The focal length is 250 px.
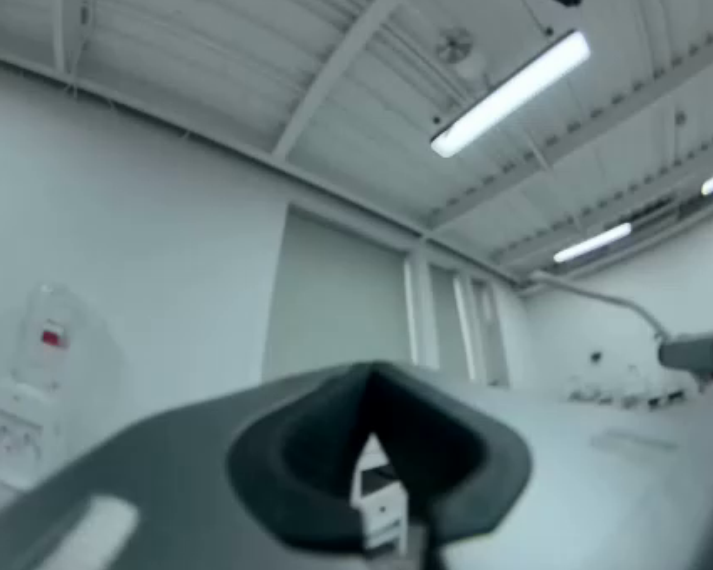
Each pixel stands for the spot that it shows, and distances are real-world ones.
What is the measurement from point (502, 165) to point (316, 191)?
1.79m

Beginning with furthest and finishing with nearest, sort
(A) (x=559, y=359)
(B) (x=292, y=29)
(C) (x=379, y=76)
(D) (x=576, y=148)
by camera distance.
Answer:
(A) (x=559, y=359)
(D) (x=576, y=148)
(C) (x=379, y=76)
(B) (x=292, y=29)

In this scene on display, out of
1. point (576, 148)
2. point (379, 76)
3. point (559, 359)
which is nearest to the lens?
point (379, 76)

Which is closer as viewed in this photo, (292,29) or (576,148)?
(292,29)

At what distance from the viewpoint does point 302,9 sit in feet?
2.89

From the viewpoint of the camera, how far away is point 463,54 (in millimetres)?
854

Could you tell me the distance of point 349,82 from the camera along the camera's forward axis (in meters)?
1.34

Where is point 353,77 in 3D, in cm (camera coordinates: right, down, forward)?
(-3.5, -134.8, 131.0)

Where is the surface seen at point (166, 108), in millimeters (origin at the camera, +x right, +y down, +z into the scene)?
(-1379, -1184, 1273)

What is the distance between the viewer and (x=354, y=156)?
197.6cm

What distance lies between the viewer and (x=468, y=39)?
783 mm

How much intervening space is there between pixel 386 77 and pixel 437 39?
41.2 cm

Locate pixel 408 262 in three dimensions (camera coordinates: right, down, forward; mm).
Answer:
(603, -255, 2885)

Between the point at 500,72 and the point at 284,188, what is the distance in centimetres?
187.7

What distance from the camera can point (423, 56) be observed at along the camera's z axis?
1.13 metres

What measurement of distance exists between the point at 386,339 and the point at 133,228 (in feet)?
7.10

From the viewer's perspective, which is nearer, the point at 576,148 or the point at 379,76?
the point at 379,76

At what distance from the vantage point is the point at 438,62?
3.814 ft

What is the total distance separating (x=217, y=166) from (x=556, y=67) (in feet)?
7.70

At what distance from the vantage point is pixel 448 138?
1.41 m

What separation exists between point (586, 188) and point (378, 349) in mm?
2973

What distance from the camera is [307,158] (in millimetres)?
1944

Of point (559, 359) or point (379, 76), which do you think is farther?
point (559, 359)
